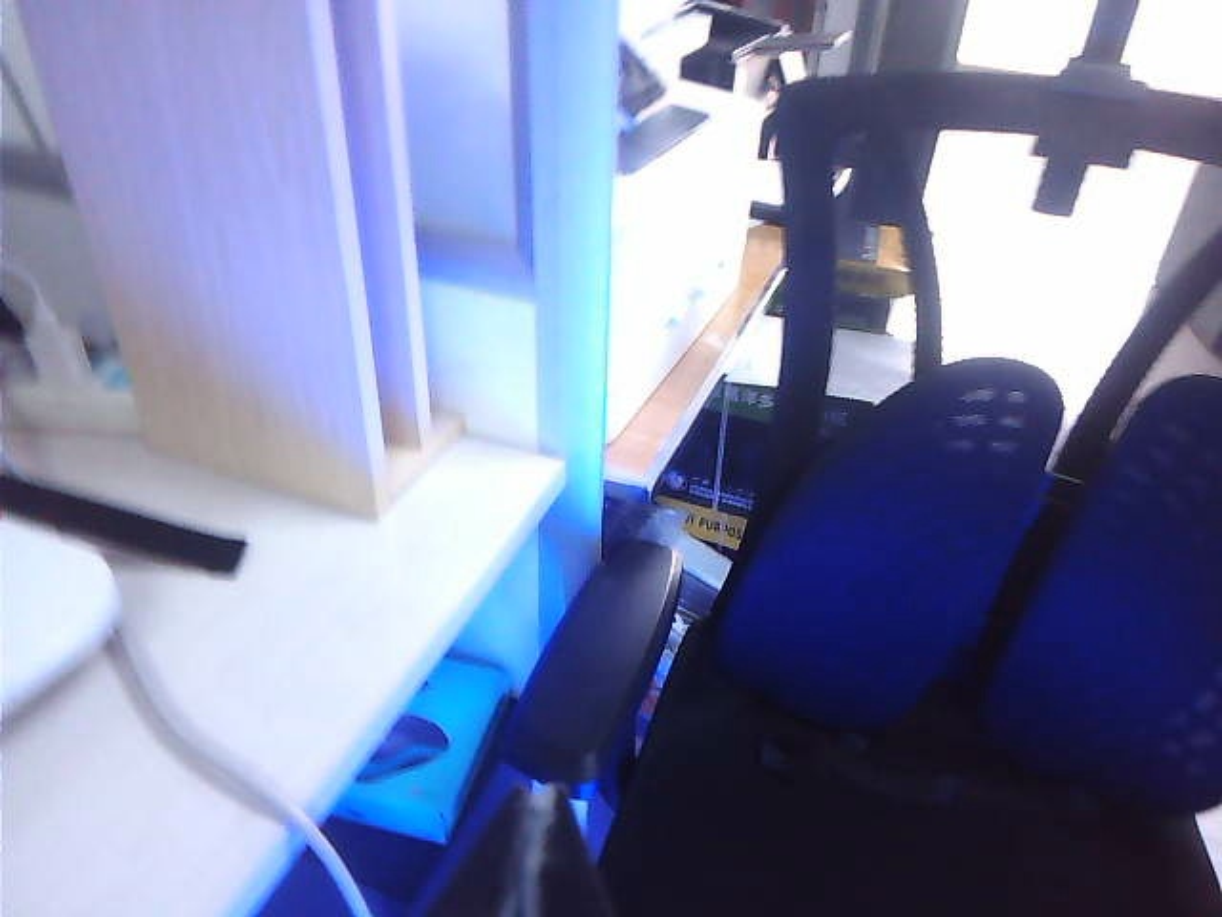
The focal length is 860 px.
Query: Confirm or deny: the armrest at [587, 682] is wider than 2 in.
Result: yes
Query: What depth would a depth sensor at the camera report for the armrest at [587, 682] in inches? Reply in plain English.
Result: The armrest at [587, 682] sits about 24.0 in away.
